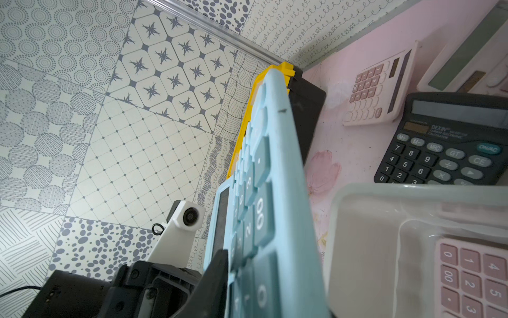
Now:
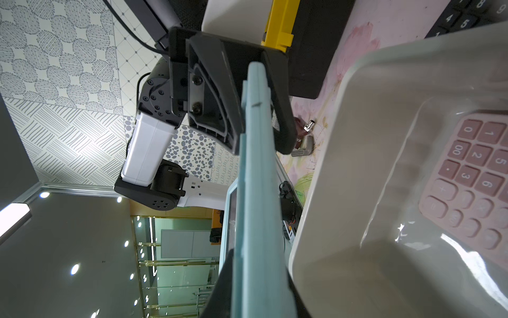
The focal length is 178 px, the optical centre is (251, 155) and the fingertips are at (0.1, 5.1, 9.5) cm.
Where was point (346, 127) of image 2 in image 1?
[344, 250]
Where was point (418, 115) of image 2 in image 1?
[400, 236]
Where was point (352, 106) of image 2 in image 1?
[345, 229]
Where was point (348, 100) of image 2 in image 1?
[341, 223]
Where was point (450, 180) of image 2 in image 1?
[458, 314]
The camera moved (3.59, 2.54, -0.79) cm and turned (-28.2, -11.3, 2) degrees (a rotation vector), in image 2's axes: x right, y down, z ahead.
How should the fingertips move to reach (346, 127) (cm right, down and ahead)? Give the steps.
Same point in image 1: (344, 250)
Lens distortion: small
Corrected for the turn = (344, 250) rotated by (28.2, 11.3, -2) degrees = (381, 156)
Parallax in x = 381 − 346 = 35 px
Pixels from centre = 381 − 251 = 130 px
Depth = (focal length × move right − pixels from centre × move ahead) / parallax = (178 × 3.59 − 130 × (-0.79)) / 35 = (639.02 − (-102.7)) / 35 = 741.72 / 35 = 21.2 cm
Right of the camera ≈ 11.3 cm
Down from the camera ≈ -3.1 cm
From the fingertips = (right, down, depth) − fingertips = (11.3, -3.1, 21.2) − (0.1, 5.1, 9.5) = (11.2, -8.2, 11.7) cm
If I closed now, would that point be between the fingertips? no
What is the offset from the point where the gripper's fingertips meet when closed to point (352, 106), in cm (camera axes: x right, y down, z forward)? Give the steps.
Same point in image 1: (345, 229)
Lens distortion: small
Corrected for the turn = (345, 229) rotated by (28.2, 11.3, -2) degrees = (388, 137)
Parallax in x = 388 − 352 = 36 px
Pixels from centre = 388 − 251 = 137 px
Depth = (focal length × move right − pixels from centre × move ahead) / parallax = (178 × 3.59 − 137 × (-0.79)) / 36 = (639.02 − (-108.23)) / 36 = 747.25 / 36 = 20.8 cm
Right of the camera ≈ 11.8 cm
Down from the camera ≈ -5.3 cm
From the fingertips = (right, down, depth) − fingertips = (11.8, -5.3, 20.8) − (0.1, 5.1, 9.5) = (11.7, -10.4, 11.3) cm
If I closed now, would that point be between the fingertips? no
